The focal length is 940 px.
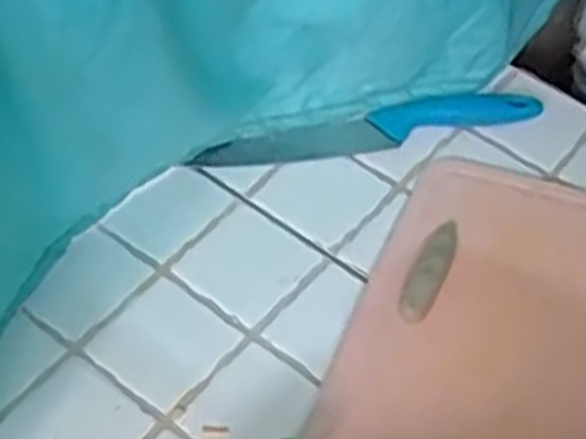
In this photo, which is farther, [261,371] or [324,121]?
[324,121]

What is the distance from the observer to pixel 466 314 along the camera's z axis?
0.630 metres

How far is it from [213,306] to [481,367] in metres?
0.187

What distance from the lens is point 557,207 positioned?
684 millimetres

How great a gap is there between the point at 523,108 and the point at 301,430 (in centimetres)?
31.7

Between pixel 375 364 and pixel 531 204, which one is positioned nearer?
pixel 375 364

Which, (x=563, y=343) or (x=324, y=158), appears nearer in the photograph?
(x=563, y=343)

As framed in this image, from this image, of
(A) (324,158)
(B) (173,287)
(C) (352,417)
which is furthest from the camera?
(A) (324,158)

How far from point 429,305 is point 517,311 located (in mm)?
64

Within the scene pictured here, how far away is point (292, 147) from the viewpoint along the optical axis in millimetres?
727

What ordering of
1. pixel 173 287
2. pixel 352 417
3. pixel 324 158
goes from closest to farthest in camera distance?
1. pixel 352 417
2. pixel 173 287
3. pixel 324 158

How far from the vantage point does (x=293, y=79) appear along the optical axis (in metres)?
0.678

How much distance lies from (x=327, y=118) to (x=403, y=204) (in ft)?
0.310

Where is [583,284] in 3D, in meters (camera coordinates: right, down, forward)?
(0.207, 0.046, 0.651)

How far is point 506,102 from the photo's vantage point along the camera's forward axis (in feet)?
2.402

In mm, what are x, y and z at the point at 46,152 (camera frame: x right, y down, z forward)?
(-135, -36, 536)

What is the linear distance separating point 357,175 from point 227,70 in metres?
0.152

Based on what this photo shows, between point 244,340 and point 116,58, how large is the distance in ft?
0.767

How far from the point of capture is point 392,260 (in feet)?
2.182

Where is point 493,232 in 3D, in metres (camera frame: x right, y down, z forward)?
(0.145, 0.009, 0.668)

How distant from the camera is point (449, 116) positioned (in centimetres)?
74.3

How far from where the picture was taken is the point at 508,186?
27.46 inches

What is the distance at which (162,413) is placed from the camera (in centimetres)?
59.9
